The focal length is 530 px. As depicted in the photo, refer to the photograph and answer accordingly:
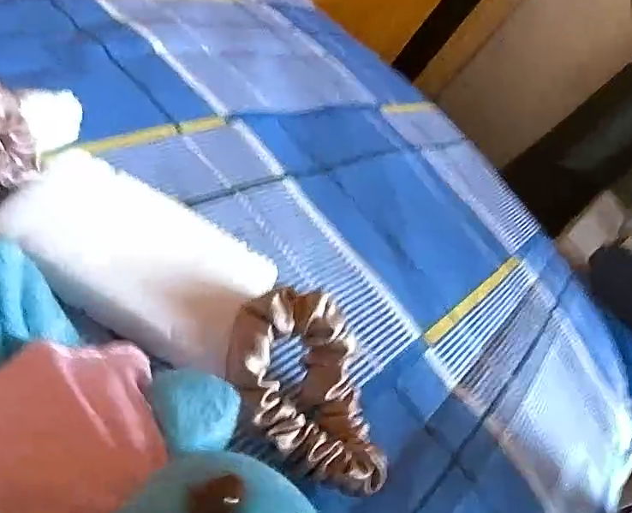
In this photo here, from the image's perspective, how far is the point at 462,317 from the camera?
0.973 ft

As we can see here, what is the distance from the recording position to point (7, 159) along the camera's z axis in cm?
15.8

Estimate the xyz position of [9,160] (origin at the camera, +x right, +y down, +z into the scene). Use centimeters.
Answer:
(-10.1, -3.9, 15.9)

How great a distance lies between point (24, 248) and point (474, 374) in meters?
0.223

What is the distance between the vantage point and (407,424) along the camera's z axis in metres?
0.218

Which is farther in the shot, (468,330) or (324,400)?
(468,330)

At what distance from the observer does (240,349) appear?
163 millimetres

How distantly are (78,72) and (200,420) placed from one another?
0.715 ft

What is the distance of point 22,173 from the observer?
16.5 centimetres

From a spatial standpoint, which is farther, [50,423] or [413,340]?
[413,340]

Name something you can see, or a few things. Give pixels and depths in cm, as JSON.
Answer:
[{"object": "bronze satin scrunchie", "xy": [309, 398], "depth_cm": 17.9}, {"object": "white rolled cloth", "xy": [138, 261], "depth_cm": 17.4}, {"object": "white sock", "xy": [56, 116], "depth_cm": 19.3}]

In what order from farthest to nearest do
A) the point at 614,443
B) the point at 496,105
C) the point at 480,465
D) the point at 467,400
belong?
the point at 496,105, the point at 614,443, the point at 467,400, the point at 480,465

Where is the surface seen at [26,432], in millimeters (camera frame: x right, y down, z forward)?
(-66, 39, 103)

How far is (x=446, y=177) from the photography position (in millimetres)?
412

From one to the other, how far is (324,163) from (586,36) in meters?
1.068

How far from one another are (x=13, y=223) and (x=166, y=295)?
0.194 ft

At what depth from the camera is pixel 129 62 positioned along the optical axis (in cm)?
28.4

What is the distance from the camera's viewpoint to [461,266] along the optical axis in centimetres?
33.3
